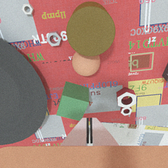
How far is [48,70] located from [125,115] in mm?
177

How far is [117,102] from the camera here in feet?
0.965

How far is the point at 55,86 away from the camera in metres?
0.297

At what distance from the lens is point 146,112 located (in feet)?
1.068

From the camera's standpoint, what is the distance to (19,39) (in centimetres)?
25.4

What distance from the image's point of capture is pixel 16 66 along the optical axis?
0.866 feet

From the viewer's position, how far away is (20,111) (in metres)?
0.323

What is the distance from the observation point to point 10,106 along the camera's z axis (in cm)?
32.0

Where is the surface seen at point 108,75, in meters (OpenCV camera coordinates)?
(0.042, -0.014, 0.284)

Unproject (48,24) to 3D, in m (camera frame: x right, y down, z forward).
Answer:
(-0.053, -0.088, 0.241)

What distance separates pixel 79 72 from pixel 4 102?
0.175 m

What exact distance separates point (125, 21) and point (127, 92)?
0.116 m

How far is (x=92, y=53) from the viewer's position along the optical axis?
200 mm

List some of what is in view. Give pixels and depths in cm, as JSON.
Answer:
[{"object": "block", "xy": [73, 101], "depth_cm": 26.0}, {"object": "cylinder", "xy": [90, 29], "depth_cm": 18.5}, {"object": "nut", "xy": [51, 41], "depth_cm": 24.8}, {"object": "ball", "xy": [85, 64], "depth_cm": 22.7}]
